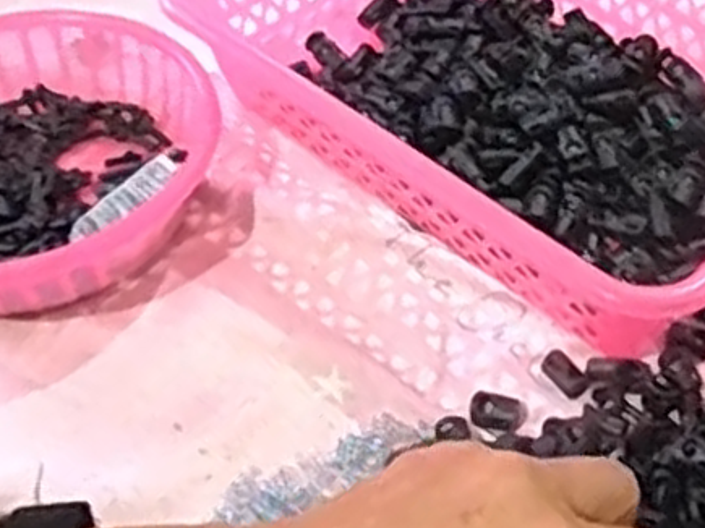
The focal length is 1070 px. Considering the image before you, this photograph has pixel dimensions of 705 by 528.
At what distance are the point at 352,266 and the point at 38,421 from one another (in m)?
0.14

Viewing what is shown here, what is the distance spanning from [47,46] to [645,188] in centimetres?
30.7

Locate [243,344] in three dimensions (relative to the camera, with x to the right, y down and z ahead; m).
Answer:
(-0.045, 0.033, 0.464)

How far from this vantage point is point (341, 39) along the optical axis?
592 mm

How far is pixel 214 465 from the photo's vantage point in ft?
1.39

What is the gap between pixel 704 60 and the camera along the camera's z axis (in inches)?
20.87

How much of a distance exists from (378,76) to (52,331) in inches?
7.95

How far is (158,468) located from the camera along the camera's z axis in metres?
0.43

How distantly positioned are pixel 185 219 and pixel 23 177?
76 mm

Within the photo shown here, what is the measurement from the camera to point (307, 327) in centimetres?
47.0

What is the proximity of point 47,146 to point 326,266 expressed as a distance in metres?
0.16

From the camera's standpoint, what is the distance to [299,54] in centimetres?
57.6

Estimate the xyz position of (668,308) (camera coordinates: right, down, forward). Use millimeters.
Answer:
(116, 17, 384)

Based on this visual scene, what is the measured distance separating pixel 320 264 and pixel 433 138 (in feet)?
0.27

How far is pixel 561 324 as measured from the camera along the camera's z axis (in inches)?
17.56

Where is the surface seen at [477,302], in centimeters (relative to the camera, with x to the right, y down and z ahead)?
(5.6, 1.7, 47.7)

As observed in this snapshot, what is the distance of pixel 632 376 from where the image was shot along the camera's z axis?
1.436 feet

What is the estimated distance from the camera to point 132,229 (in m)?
0.46
